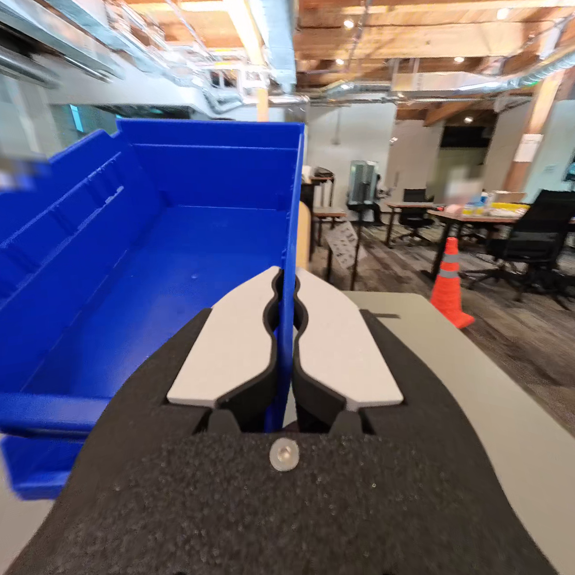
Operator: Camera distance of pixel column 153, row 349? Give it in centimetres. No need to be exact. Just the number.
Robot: 20
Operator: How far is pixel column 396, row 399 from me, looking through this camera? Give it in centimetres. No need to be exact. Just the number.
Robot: 6
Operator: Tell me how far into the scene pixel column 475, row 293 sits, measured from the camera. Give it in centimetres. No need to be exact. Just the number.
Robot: 256
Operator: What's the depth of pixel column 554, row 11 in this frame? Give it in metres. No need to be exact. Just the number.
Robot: 3.40
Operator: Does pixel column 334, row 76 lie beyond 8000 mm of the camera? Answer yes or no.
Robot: No.
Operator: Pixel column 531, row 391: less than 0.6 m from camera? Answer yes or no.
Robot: No.
